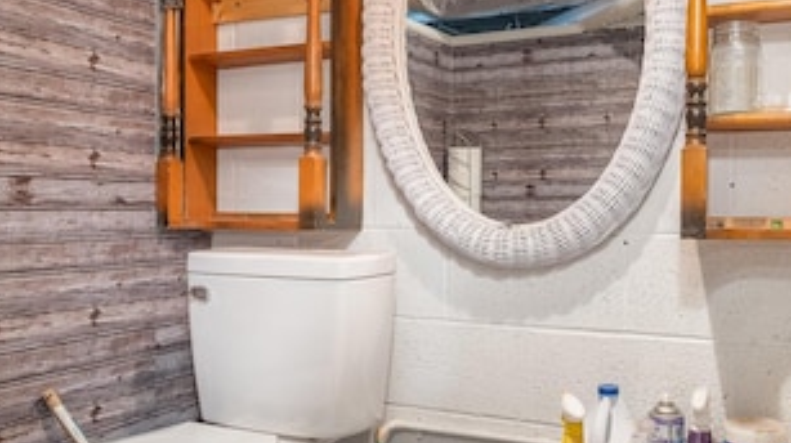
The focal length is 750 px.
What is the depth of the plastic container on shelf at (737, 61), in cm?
141.4
